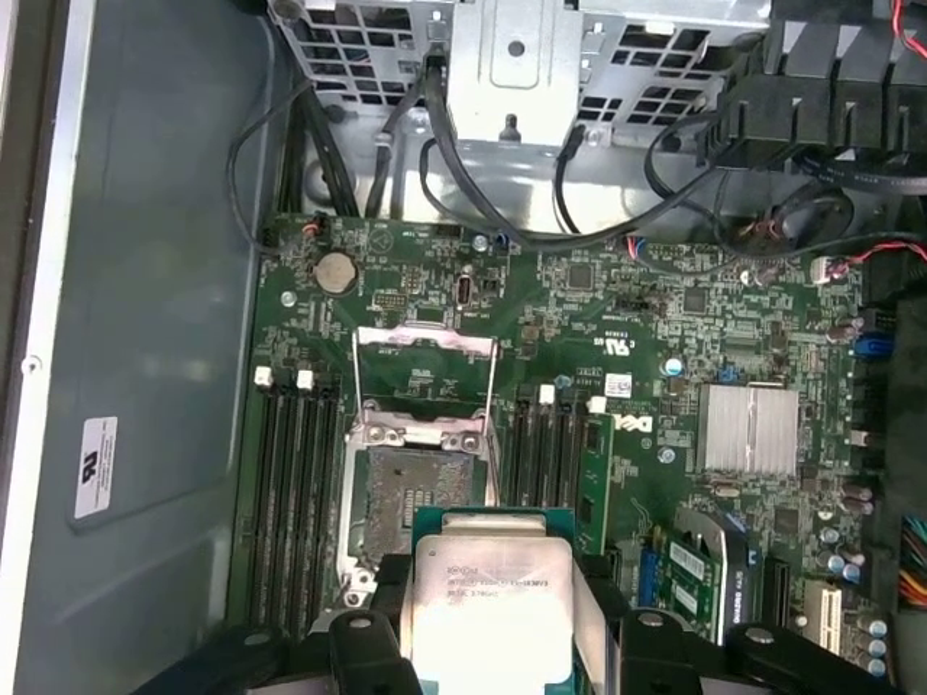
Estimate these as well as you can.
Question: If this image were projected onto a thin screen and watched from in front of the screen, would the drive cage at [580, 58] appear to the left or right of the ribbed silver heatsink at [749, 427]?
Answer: left

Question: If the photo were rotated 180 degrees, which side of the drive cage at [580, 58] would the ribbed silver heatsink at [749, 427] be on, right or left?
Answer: left

